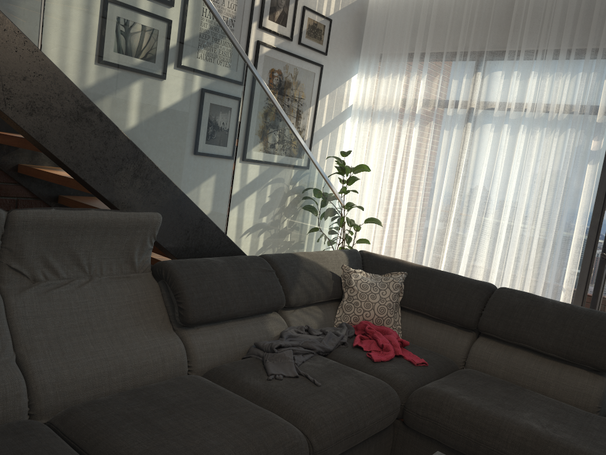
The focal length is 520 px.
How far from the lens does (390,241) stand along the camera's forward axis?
5.05m

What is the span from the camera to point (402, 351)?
2689 mm

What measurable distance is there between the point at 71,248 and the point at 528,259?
11.9ft

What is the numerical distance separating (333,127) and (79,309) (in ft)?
12.2

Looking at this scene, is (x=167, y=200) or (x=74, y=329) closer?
(x=74, y=329)

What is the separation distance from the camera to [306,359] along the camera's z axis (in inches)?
93.9

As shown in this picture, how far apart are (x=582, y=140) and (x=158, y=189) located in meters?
3.21

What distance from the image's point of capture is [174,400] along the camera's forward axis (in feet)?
6.04

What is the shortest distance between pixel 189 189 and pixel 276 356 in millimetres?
945

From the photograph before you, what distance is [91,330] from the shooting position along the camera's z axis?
2.00 metres

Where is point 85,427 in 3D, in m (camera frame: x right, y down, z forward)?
(-0.67, 0.62, 1.62)

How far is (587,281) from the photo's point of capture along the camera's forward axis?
4.20 metres

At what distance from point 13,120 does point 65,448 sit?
1.17 m

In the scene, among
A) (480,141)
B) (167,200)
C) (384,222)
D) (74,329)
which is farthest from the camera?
(384,222)

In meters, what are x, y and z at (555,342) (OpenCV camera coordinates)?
(1.24, 0.56, 2.57)

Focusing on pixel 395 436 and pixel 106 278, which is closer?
pixel 106 278

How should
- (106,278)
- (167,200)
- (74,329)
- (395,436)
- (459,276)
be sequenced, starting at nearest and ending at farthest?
(74,329) < (106,278) < (395,436) < (167,200) < (459,276)

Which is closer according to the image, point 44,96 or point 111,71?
point 44,96

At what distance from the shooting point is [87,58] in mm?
2124

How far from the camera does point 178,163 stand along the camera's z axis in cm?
255

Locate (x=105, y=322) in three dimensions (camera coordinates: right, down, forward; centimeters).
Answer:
(-77, 37, 206)

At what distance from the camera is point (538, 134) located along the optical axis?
13.9ft

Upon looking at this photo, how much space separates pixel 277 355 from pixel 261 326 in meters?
0.32
